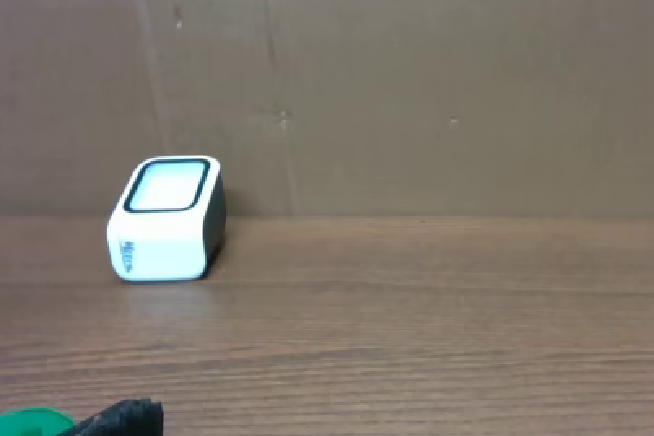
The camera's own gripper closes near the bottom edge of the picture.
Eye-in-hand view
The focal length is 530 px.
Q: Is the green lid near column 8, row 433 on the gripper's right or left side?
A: Left.
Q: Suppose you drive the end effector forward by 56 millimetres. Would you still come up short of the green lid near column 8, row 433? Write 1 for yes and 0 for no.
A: 1
